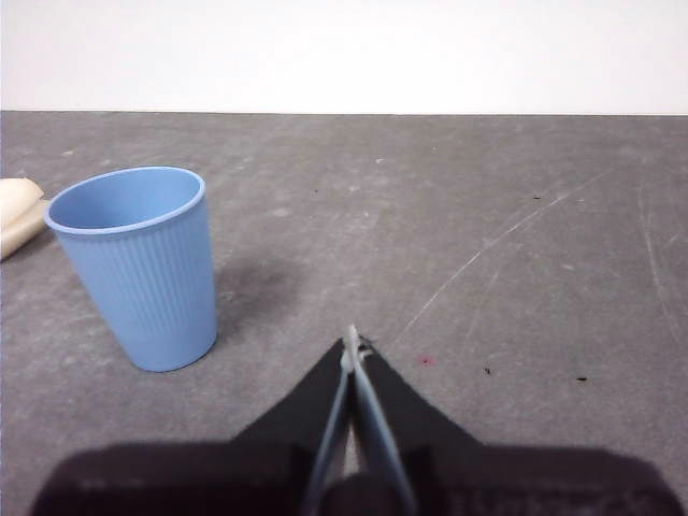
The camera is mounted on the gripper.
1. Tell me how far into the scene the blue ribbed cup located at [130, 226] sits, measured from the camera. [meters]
It's roughly 0.24 m from the lens.
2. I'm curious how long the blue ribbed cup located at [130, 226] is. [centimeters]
Maybe 12 cm.
